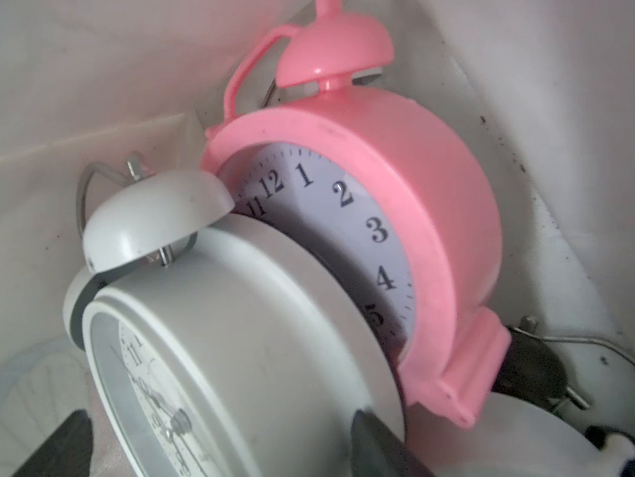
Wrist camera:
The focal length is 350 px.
- depth from camera for pixel x=224, y=443
Answer in centimetres. Digits only.
= 8.2
- Which lies at the greater depth: pixel x=247, y=425 or pixel x=457, y=281?
= pixel x=457, y=281
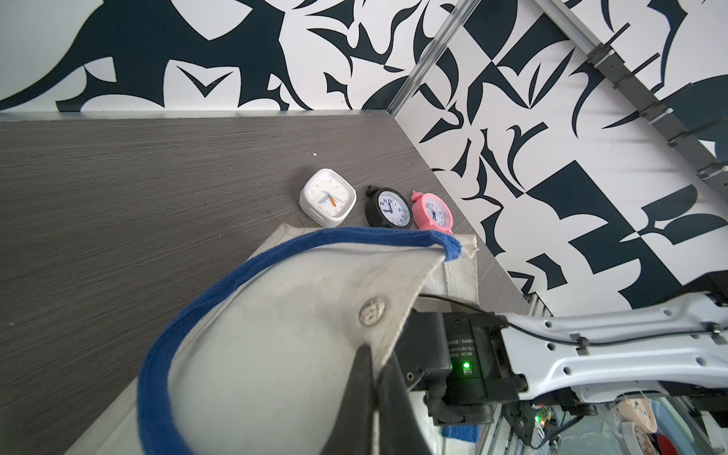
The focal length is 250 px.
- depth from camera for pixel x=400, y=133
Answer in centimetres. Digits only.
= 82.2
- Which lies at the greater depth: pixel x=413, y=222 or pixel x=490, y=176?
= pixel x=490, y=176
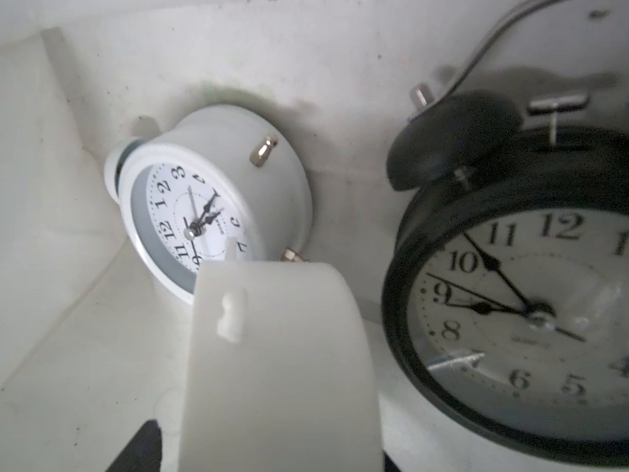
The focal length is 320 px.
- depth from camera for pixel x=533, y=381
Answer in centimetres. Digits only.
= 10.9
- Which lies at the greater depth: pixel x=318, y=187 or pixel x=373, y=92?
= pixel x=318, y=187
